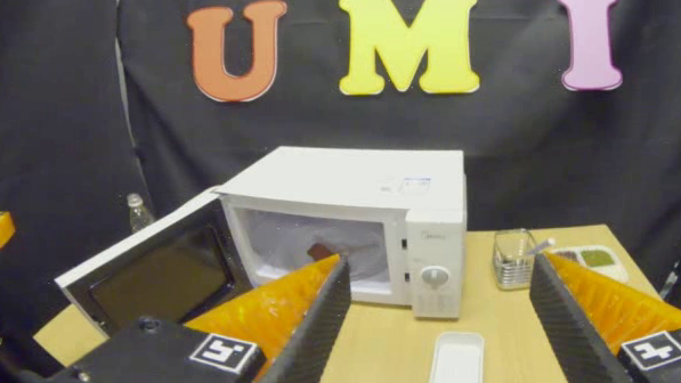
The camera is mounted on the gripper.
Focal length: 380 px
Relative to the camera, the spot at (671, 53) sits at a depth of 601 mm.
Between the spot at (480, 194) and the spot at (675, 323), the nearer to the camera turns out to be the spot at (675, 323).
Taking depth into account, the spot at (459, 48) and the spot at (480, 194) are 447 mm apart.
